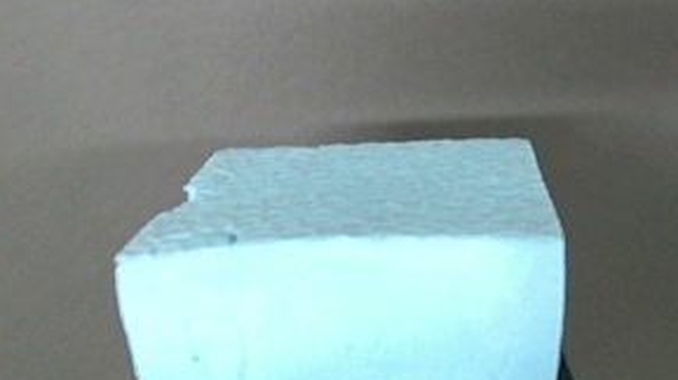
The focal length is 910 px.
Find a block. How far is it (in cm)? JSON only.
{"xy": [343, 313], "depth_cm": 11.8}
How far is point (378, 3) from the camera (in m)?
0.217
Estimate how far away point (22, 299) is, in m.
0.231
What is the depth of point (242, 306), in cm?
11.8
